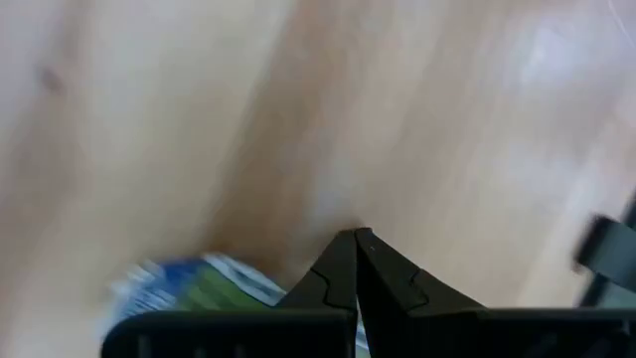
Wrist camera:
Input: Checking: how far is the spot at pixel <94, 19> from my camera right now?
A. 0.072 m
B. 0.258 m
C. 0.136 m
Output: A.
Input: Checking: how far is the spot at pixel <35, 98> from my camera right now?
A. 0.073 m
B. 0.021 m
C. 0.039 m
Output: A.
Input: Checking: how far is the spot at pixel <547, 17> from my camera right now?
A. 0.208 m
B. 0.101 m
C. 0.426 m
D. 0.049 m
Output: B.
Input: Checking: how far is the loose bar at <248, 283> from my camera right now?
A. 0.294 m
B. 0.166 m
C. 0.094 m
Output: C.
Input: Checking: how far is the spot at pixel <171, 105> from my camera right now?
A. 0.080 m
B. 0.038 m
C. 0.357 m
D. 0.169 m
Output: A.
